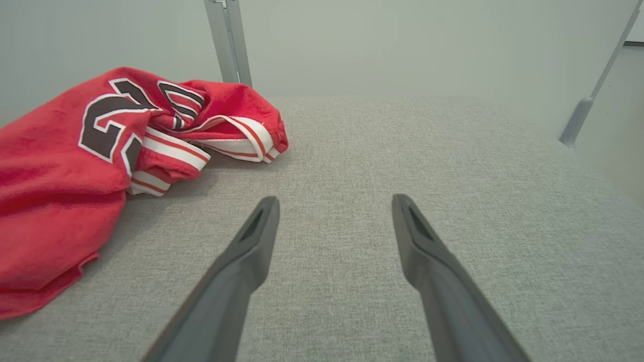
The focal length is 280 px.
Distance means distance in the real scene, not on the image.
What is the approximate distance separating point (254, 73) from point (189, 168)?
1.897ft

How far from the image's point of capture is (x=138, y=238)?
210 millimetres

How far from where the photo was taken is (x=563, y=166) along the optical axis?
29.6cm

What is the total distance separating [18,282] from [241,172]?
16.6 centimetres

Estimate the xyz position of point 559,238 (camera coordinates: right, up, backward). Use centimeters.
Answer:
(18.6, -4.5, -21.5)

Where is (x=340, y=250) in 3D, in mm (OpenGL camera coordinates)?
(13, -50, -204)

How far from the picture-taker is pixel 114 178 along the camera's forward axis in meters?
0.196

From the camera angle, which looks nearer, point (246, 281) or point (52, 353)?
point (246, 281)

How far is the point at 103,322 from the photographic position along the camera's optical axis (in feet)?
0.547

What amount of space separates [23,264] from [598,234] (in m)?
0.408

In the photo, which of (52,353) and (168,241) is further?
(168,241)

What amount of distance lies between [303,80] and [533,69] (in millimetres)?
613

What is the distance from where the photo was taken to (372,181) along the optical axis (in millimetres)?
261

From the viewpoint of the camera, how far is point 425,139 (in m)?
0.324

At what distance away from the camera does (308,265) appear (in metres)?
0.194

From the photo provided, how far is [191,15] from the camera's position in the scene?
64.3 centimetres

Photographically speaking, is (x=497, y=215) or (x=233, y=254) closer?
(x=233, y=254)
